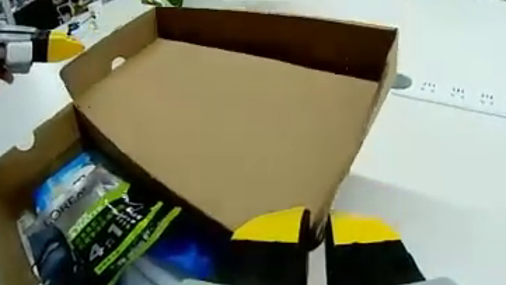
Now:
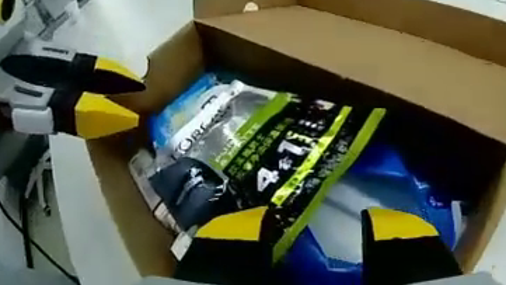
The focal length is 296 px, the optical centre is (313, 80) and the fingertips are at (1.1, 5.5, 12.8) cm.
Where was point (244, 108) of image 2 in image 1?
[98, 190]
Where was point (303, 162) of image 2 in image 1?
[121, 243]
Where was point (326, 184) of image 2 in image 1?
[128, 264]
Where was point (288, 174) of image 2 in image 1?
[109, 251]
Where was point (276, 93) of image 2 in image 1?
[121, 181]
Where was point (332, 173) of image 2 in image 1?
[134, 255]
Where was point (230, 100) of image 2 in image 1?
[92, 181]
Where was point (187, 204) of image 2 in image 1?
[46, 263]
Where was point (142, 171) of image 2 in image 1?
[25, 231]
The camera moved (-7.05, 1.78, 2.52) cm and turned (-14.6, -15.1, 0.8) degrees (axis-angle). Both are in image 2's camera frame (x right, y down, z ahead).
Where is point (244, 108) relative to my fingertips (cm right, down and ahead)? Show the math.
Same point in image 1: (98, 190)
Lens distortion: too large to triangulate
Estimated depth: about 21.6 cm
Right of the camera = (x - centre x) * depth / focal length = (244 - 313) * 21.6 / 296 = -5.0 cm
Down from the camera = (y - centre y) * depth / focal length = (108 - 80) * 21.6 / 296 = 2.0 cm
From the fingertips = (right, down, depth) - fingertips = (-5.0, 2.0, 21.6) - (1.1, 5.5, 12.8) = (-6.1, -3.5, 8.8) cm
Would the fingertips close on that exact spot? no
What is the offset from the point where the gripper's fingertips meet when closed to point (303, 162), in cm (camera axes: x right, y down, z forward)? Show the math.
Same point in image 1: (121, 243)
Lens distortion: too large to triangulate
Estimated depth: about 15.4 cm
Right of the camera = (x - centre x) * depth / focal length = (303 - 313) * 15.4 / 296 = -0.5 cm
Down from the camera = (y - centre y) * depth / focal length = (162 - 80) * 15.4 / 296 = 4.3 cm
From the fingertips = (right, down, depth) - fingertips = (-0.5, 4.3, 15.4) - (1.1, 5.5, 12.8) = (-1.6, -1.2, 2.6) cm
Would the fingertips close on that exact spot? no
